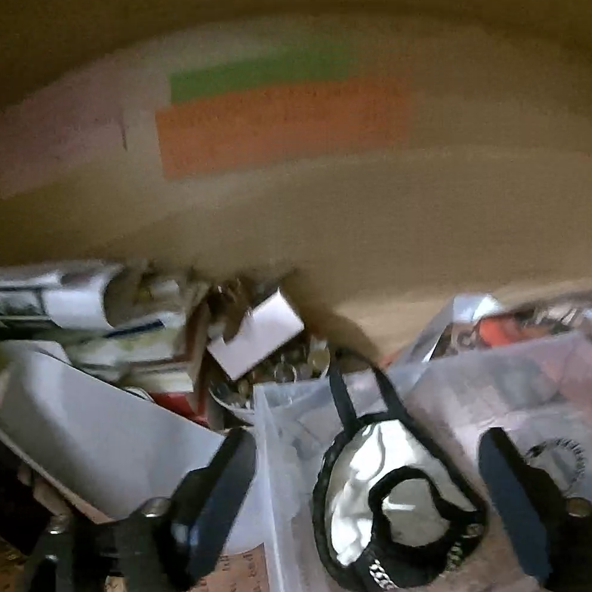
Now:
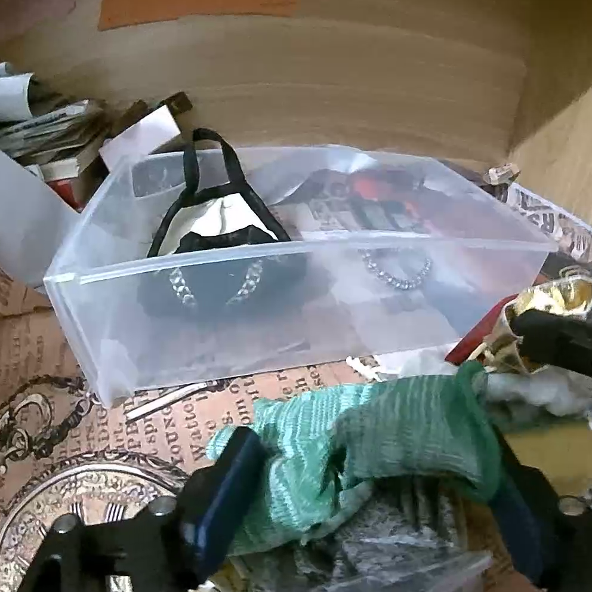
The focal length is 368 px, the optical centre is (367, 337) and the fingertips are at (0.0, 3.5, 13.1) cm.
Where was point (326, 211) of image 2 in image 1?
[469, 390]
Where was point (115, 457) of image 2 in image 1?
out of view
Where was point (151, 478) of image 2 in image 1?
out of view
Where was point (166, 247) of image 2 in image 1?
[331, 496]
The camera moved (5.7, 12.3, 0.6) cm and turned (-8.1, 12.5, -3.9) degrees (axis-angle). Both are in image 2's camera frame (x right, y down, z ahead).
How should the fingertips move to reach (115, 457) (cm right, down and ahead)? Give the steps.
Same point in image 1: out of view, so can't triangulate
Depth by eye ≈ 13.2 cm
Right of the camera ≈ -11.5 cm
Down from the camera ≈ 5.5 cm
From the fingertips = (right, down, depth) - fingertips = (-11.5, 5.5, 13.2) - (0.0, 3.5, 13.1) = (-11.5, 2.0, 0.1) cm
Between the fingers? no
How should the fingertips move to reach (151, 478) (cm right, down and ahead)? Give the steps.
Same point in image 1: out of view, so can't triangulate
Depth by eye ≈ 12.9 cm
Right of the camera ≈ -9.2 cm
Down from the camera ≈ 6.0 cm
From the fingertips = (right, down, depth) - fingertips = (-9.2, 6.0, 12.9) - (0.0, 3.5, 13.1) = (-9.2, 2.5, -0.2) cm
Between the fingers? no
